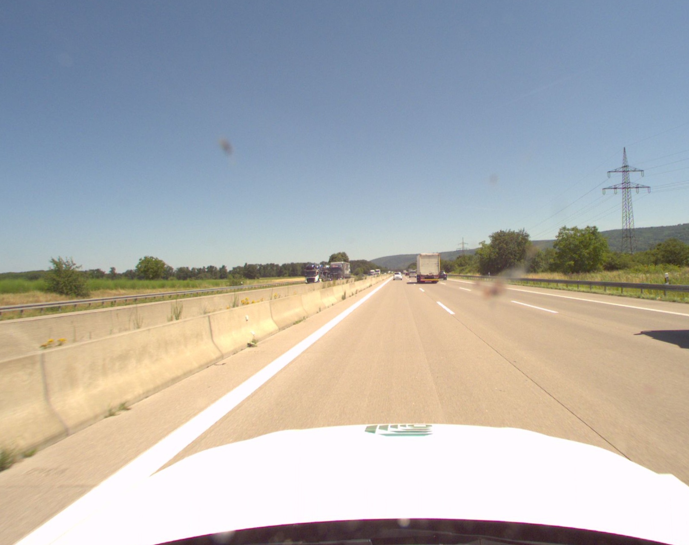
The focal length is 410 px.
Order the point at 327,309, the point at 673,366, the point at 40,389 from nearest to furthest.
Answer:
the point at 40,389, the point at 673,366, the point at 327,309

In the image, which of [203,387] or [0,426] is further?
[203,387]

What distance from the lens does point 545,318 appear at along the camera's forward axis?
12.3 meters

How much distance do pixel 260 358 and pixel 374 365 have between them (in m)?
2.24

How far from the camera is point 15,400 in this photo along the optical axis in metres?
4.05

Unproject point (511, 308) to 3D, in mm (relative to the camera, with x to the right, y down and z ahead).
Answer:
(6931, 1433, 16245)

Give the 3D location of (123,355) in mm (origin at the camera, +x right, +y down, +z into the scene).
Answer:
(-2698, 1017, 5544)

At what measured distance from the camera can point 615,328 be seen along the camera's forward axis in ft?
32.2

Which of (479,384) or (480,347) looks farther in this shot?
(480,347)

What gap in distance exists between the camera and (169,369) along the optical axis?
6275mm

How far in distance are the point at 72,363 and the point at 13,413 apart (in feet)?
2.55

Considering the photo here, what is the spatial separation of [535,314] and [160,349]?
38.4 ft

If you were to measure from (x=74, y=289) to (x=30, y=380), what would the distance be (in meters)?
43.3

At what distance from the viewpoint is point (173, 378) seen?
6.27m

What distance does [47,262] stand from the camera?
134 feet

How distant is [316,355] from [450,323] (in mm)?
5409

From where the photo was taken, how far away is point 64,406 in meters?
4.54

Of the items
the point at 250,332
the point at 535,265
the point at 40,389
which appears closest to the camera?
the point at 40,389

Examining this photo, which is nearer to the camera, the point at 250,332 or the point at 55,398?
the point at 55,398

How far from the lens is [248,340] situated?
9.15m

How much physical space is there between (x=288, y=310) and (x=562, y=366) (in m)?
8.52

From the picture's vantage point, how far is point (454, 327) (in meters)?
11.0

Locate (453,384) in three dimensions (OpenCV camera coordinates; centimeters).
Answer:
(149, 149, 544)
